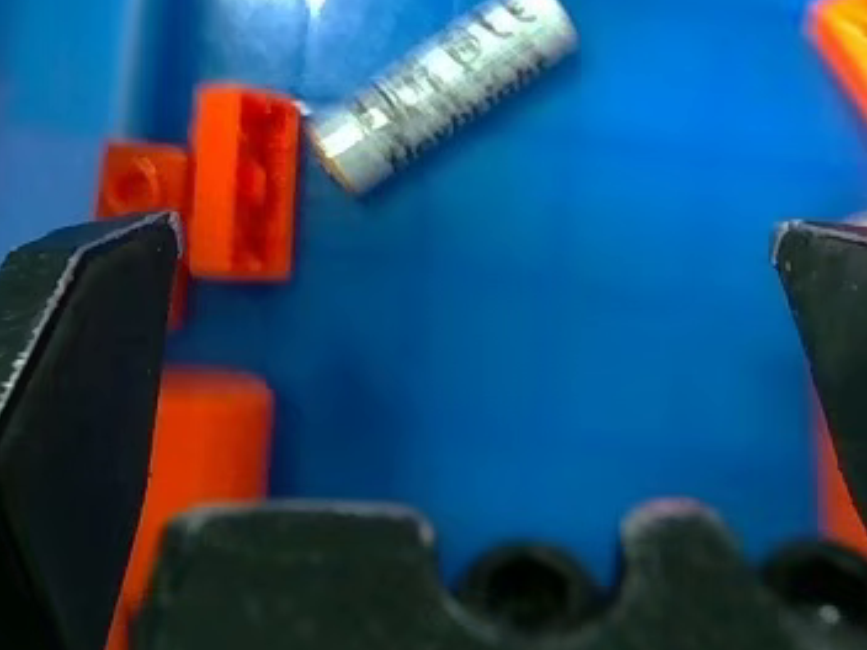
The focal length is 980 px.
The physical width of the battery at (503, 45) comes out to 1.4 centimetres.
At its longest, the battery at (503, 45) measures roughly 4.2 centimetres.
